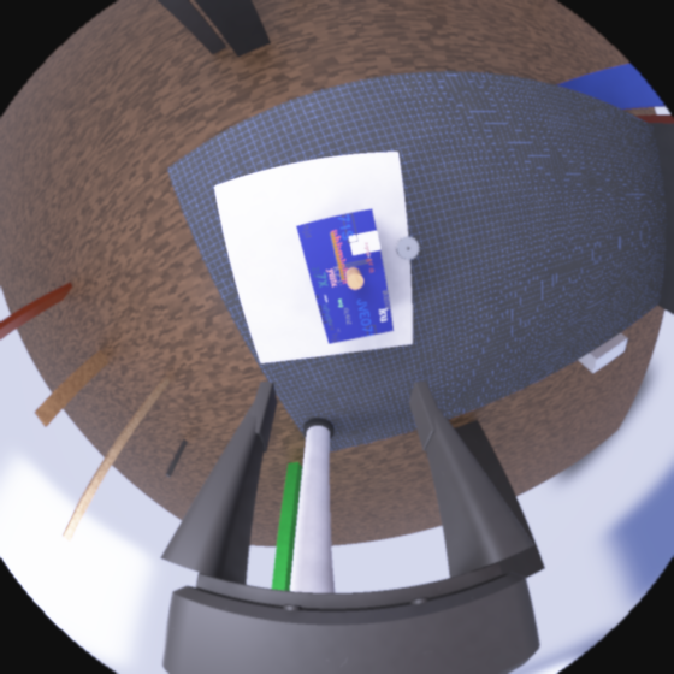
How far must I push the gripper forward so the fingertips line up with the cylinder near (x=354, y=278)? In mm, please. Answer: roughly 250 mm
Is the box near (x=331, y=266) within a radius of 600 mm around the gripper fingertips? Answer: yep
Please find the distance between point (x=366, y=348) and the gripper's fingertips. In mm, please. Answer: roughly 449 mm
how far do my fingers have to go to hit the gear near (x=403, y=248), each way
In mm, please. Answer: 133 mm right; 4 mm up; 389 mm forward
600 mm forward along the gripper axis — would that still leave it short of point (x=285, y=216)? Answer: nope
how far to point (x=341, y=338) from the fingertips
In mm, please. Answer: roughly 323 mm
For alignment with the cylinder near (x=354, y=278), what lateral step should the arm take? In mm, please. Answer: 24 mm right
